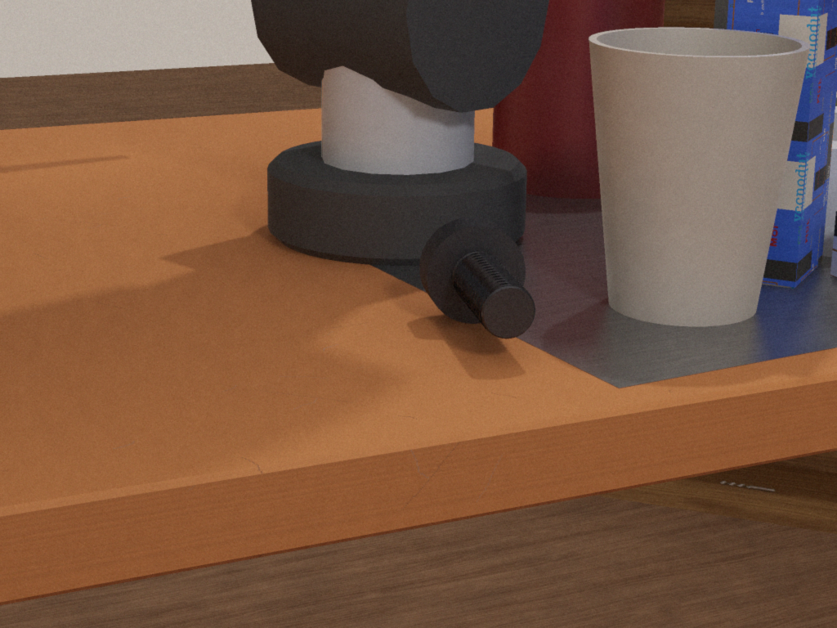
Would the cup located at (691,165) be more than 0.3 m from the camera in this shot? Yes
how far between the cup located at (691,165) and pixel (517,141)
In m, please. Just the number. 0.243
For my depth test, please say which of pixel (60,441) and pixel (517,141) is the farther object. pixel (517,141)
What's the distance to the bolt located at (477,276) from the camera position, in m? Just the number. 0.607
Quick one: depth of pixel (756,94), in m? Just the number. 0.609
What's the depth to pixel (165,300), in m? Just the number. 0.666
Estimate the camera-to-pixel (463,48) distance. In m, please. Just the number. 0.707
